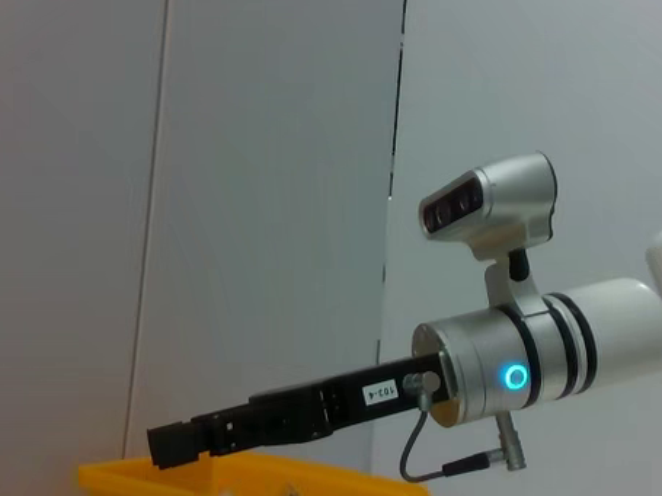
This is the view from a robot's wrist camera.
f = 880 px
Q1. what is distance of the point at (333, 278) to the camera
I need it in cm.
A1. 91.1 cm, roughly.

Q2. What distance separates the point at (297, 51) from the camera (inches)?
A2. Somewhere near 32.6 in.

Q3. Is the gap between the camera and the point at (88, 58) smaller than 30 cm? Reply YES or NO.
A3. NO.

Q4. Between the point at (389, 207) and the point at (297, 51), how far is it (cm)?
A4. Straight line: 25.3 cm.

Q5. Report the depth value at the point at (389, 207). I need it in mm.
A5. About 1016 mm.

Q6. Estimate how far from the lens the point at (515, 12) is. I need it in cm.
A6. Approximately 96.6 cm.

